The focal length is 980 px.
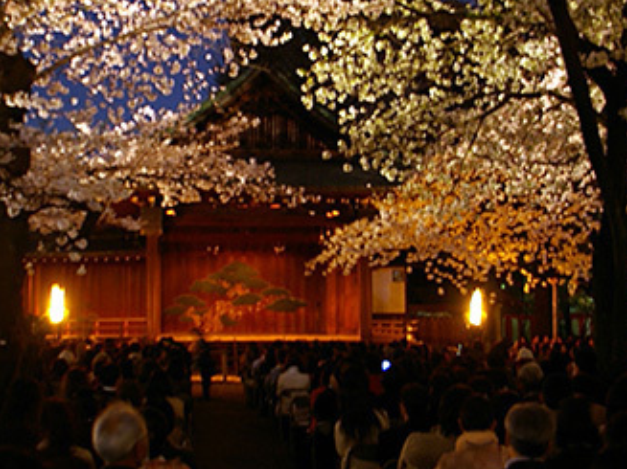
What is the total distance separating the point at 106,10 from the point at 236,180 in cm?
528

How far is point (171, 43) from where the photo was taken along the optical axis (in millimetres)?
15632

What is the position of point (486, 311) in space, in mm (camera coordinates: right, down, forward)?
(5219, 2328, 30097)

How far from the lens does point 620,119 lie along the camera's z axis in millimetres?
12211

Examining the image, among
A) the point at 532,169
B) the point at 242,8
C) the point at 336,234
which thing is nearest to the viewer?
the point at 242,8

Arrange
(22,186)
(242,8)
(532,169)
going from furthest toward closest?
(532,169) → (242,8) → (22,186)

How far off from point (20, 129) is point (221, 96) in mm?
18304

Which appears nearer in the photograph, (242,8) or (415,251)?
(242,8)

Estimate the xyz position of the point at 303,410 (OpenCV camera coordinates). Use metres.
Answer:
(-0.13, 2.32, 12.91)

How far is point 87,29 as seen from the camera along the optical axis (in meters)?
15.1

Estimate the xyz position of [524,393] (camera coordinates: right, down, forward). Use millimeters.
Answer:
(2313, 1751, 10927)

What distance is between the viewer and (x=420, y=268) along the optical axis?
3316 cm

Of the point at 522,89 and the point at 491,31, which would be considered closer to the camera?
the point at 491,31

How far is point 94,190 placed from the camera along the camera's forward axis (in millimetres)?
14139

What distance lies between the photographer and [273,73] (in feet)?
103

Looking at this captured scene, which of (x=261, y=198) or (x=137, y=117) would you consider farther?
(x=261, y=198)

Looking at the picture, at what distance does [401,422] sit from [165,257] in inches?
854

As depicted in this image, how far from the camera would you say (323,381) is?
13.1 metres

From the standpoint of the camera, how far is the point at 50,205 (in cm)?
1434

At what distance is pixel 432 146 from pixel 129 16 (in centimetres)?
513

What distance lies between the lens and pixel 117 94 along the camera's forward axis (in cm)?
1572

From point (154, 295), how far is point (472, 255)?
360 inches

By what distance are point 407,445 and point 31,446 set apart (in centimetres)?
262
